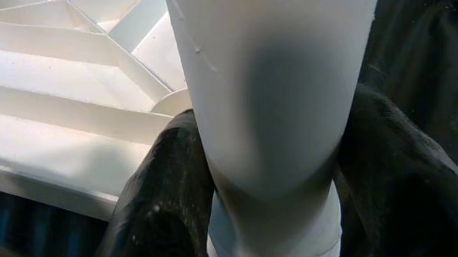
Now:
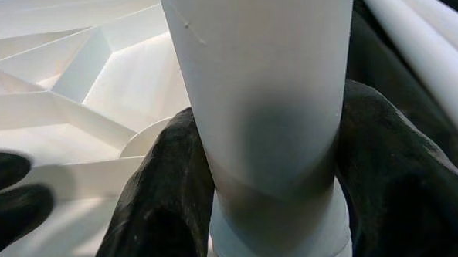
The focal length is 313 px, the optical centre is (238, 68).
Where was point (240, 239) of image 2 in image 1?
moved
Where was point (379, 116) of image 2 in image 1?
on the gripper
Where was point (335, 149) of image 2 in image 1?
on the gripper
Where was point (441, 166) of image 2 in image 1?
on the gripper
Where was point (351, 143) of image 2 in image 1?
on the gripper
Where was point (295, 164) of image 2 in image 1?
on the gripper
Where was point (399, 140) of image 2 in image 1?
on the gripper
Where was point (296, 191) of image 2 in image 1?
on the gripper
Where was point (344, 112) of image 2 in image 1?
on the gripper
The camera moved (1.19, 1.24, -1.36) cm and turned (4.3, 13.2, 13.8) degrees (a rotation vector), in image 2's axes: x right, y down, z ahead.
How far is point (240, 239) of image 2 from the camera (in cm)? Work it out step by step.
In image 1: it moved, so can't triangulate
Depth by eye: about 8.1 cm
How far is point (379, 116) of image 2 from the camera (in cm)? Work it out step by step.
In image 1: it moves with the camera, so can't triangulate
Depth by eye: about 6.5 cm
